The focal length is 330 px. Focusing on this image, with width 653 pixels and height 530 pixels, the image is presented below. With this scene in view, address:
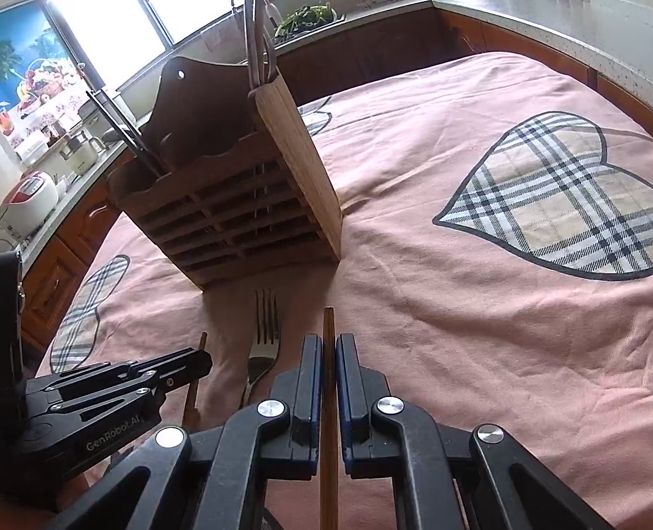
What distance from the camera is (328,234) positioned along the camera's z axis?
0.238 m

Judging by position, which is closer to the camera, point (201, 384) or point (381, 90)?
point (201, 384)

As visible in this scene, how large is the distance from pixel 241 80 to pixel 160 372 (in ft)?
0.664

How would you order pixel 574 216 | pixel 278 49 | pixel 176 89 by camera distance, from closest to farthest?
pixel 574 216 → pixel 176 89 → pixel 278 49

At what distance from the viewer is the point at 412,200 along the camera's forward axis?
0.262 m

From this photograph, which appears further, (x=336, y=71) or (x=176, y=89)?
(x=336, y=71)

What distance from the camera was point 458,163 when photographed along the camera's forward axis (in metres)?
0.269

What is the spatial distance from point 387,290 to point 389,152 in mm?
169

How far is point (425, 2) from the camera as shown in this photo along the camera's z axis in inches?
34.15

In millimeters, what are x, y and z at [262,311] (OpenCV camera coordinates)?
(-48, 35, 244)

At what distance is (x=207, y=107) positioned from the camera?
0.216 m

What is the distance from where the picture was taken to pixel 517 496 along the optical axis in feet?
0.138

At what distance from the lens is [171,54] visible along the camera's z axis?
1512 millimetres

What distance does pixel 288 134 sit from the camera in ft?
0.658

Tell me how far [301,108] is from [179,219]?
373 mm

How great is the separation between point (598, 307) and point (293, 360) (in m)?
0.190

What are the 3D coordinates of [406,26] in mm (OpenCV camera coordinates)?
(298, -884, 958)

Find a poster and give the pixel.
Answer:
(9, 53)

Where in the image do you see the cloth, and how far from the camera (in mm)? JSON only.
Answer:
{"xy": [504, 319], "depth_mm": 162}
